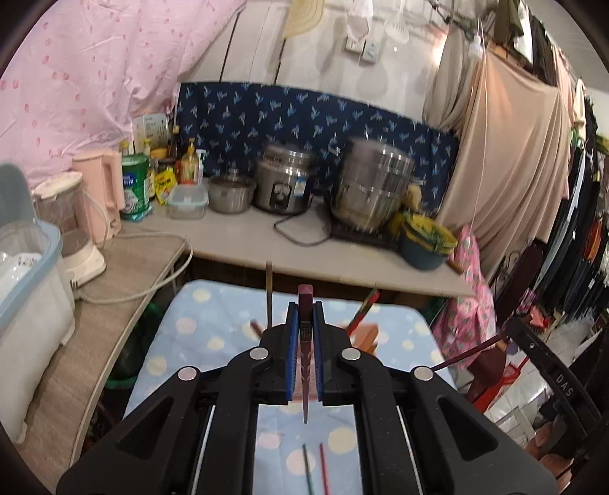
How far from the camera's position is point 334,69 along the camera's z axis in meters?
0.922

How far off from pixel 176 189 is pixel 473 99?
1.440 meters

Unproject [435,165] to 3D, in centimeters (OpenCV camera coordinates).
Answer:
(65.1, -40.9, 99.0)

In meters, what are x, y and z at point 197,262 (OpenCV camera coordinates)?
(-0.356, 0.053, 0.716)

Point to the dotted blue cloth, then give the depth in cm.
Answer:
(212, 328), 45.6 cm

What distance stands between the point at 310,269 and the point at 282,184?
35.3cm

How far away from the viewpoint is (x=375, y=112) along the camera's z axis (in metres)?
0.939

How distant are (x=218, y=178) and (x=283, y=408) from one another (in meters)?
0.775

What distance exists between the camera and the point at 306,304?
115 millimetres

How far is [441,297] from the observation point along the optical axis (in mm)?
919

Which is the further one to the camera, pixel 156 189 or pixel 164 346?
pixel 156 189

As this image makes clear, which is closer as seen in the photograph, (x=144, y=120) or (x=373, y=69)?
(x=144, y=120)

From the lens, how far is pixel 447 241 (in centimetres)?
76.9

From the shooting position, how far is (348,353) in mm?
78

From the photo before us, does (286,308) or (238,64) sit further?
(238,64)

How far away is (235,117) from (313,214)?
1.968 ft

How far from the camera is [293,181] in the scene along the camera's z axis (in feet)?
2.760

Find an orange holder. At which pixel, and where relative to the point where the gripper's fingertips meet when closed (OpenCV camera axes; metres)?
(365, 335), offset (0.107, 0.122, 0.253)

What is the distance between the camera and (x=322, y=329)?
9.7 cm
